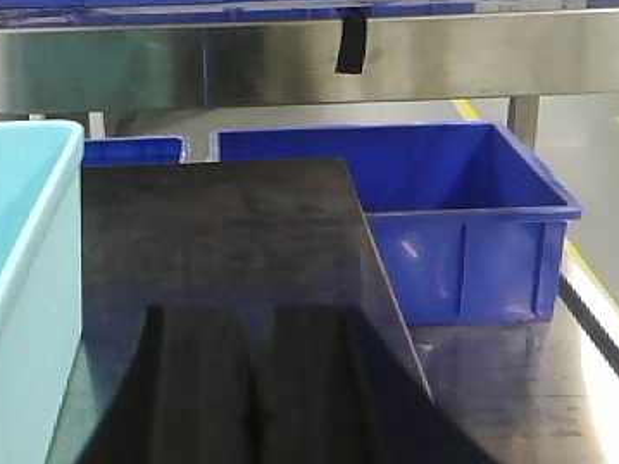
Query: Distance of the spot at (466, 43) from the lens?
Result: ~58.0 centimetres
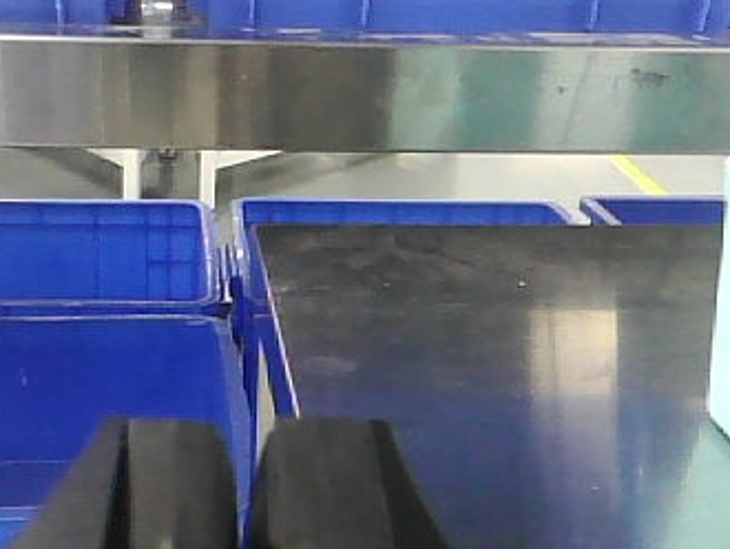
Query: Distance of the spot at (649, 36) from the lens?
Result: ~66.1 centimetres
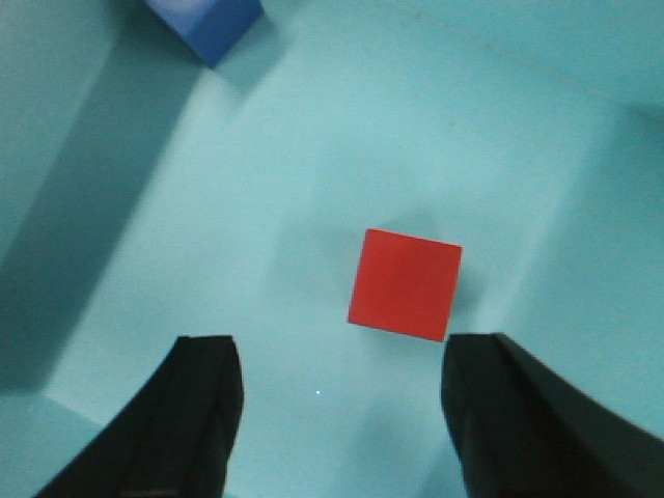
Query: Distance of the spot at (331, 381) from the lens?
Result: ~23.1 centimetres
